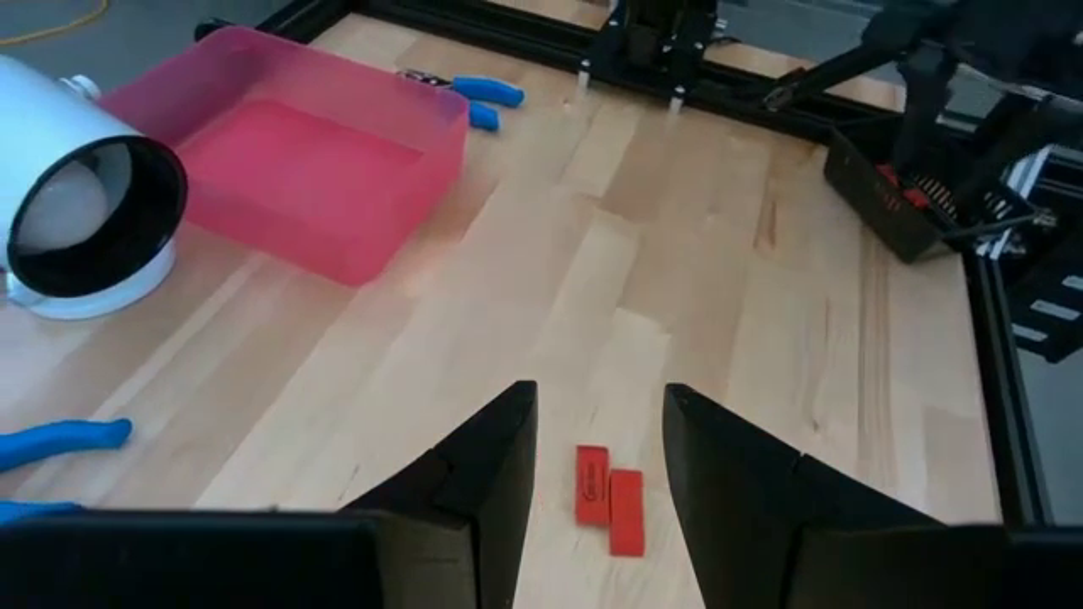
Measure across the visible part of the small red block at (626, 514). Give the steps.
Actual size: about 4.9 cm
Opposite edges: (626, 471), (626, 555)
Size in pixels = 555 - 471 = 84 px
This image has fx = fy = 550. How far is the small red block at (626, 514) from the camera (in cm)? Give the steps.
Distance = focal length * actual size / size in pixels = 550 * 4.9 / 84 = 32.1 cm
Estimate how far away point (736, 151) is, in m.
0.570
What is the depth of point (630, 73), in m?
0.603
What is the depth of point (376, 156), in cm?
51.3
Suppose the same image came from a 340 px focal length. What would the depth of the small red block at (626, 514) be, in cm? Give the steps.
Distance = focal length * actual size / size in pixels = 340 * 4.9 / 84 = 19.8 cm
